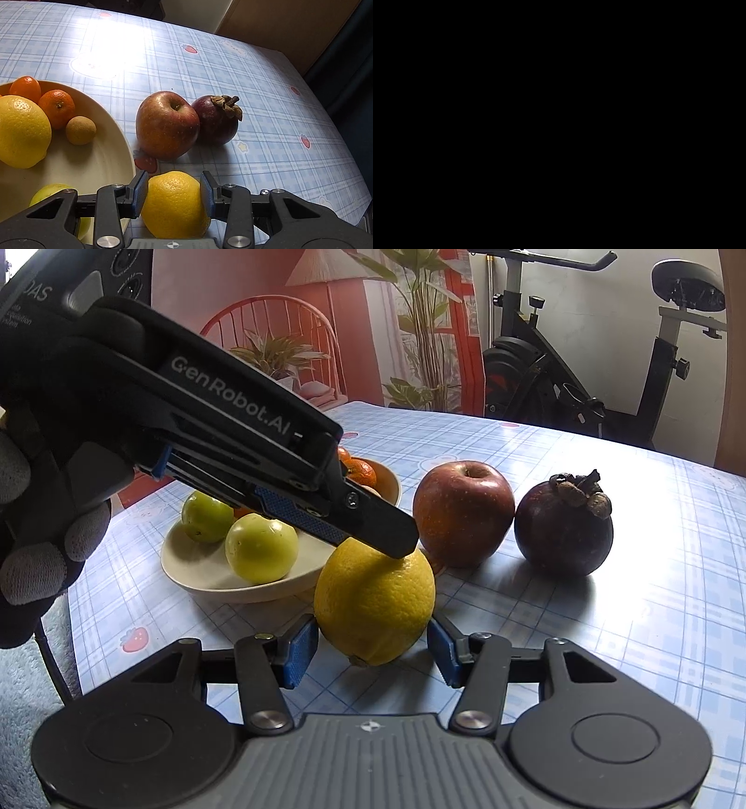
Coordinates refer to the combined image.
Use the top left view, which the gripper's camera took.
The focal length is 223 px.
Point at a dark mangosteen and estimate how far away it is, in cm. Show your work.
Location: (217, 121)
Edge pixels: (215, 95), (222, 144)
Size in the image = sqrt((222 - 215)^2 + (144 - 95)^2) = 49 px
Physical size ≈ 5.5 cm
Distance from the camera = focal length * physical size / size in the image = 223 * 5.5 / 49 = 25.0 cm
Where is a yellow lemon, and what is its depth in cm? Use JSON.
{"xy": [174, 205], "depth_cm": 13.5}
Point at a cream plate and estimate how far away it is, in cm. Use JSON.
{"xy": [74, 175], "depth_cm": 18.2}
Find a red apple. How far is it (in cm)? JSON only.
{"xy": [165, 124], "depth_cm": 19.2}
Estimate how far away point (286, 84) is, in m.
0.467
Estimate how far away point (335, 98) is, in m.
0.542
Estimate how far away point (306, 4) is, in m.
0.483
